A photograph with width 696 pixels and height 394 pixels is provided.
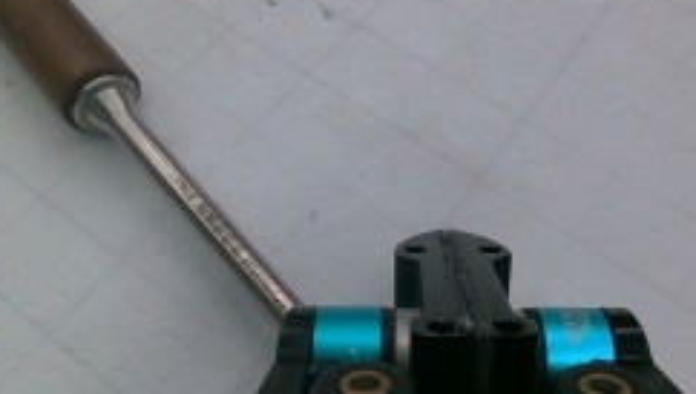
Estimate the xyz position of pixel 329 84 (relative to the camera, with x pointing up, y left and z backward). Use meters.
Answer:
(0.026, 0.004, -0.149)

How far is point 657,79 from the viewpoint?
151mm

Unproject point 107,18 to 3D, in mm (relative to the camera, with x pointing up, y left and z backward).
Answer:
(43, 58, -159)

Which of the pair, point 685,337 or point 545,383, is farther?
point 685,337

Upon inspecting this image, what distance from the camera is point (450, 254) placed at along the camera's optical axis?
9.2cm

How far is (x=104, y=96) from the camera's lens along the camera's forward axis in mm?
134

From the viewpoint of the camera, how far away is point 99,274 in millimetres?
124

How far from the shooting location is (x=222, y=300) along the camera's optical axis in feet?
0.398

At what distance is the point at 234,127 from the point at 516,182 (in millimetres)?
63

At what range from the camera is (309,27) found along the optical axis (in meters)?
0.158

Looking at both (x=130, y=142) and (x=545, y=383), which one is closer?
(x=545, y=383)

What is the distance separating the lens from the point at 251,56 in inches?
6.03

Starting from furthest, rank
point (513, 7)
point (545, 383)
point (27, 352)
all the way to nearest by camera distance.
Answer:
point (513, 7) → point (27, 352) → point (545, 383)

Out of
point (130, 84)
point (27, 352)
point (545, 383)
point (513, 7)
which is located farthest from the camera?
point (513, 7)

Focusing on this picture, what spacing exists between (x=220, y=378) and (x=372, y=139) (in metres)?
0.061

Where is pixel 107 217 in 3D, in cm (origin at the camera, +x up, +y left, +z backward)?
(-0.4, 4.9, -13.1)

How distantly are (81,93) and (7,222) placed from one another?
30 mm

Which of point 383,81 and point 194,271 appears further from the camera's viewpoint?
point 383,81

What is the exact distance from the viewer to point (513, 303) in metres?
0.121

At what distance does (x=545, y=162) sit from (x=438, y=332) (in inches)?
2.93

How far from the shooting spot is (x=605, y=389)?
0.212 ft

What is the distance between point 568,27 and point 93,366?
0.134m

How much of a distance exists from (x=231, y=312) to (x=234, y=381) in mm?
14
